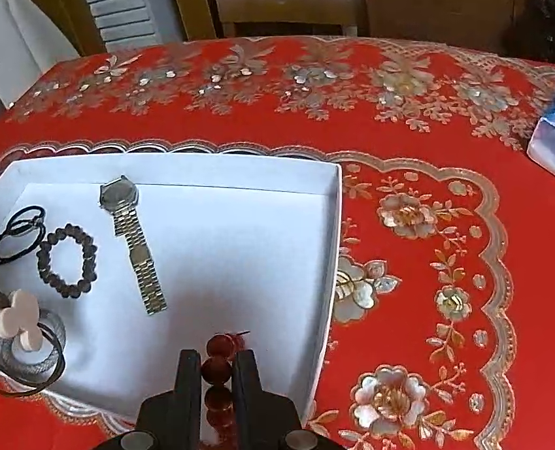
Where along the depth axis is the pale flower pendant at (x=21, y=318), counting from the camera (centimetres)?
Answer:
16.6 cm.
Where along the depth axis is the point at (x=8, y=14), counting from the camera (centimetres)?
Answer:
65.6 cm.
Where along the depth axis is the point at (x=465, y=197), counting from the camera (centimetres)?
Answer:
32.0 cm.
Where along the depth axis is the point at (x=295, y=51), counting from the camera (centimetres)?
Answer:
50.3 cm.
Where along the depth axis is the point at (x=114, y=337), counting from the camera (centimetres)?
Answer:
25.7 cm.
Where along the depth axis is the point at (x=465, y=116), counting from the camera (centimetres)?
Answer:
39.2 cm.
